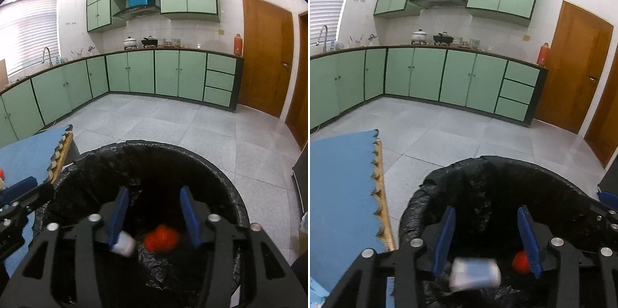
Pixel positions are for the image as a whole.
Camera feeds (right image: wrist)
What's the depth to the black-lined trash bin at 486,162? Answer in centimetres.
30.4

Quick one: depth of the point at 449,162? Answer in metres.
1.192

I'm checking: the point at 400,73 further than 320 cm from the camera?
no

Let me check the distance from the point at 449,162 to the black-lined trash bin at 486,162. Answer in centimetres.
90.0

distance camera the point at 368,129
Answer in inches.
56.3

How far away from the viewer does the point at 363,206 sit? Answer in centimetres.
20.8

